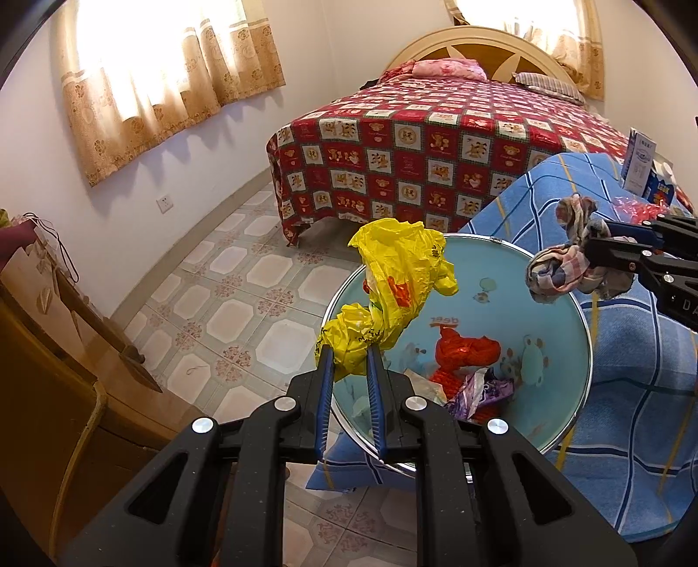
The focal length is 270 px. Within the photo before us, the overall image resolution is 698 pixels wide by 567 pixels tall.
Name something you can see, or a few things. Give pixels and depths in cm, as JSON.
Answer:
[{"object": "rag", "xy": [562, 271], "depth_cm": 12.6}, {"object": "tiled floor", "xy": [244, 305], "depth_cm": 106.0}, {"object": "crumpled yellow plastic bag", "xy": [395, 287], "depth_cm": 13.0}, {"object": "light blue basin", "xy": [562, 392], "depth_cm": 15.5}, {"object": "purple wrapper", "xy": [480, 390], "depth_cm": 27.4}]

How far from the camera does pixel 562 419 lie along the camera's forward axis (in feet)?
0.421

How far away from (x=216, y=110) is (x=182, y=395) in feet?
4.806

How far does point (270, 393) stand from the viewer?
0.785m

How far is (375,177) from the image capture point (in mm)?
826

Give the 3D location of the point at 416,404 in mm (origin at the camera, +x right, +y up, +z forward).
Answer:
(20, -35, 74)

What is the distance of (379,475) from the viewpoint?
340mm

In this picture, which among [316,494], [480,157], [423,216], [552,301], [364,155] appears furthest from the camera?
[423,216]

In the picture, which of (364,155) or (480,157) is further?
(364,155)

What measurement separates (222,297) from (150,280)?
554 mm

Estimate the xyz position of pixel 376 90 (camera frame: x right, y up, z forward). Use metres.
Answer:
(0.143, 1.035, 1.132)

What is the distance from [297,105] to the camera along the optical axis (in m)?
1.873

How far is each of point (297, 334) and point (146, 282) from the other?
99.6 centimetres

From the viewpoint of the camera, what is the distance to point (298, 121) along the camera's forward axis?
2.600 ft

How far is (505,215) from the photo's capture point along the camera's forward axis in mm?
387

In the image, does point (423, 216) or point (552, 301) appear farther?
point (423, 216)

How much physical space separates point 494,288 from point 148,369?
49.38 inches

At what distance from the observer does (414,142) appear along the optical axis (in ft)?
2.214
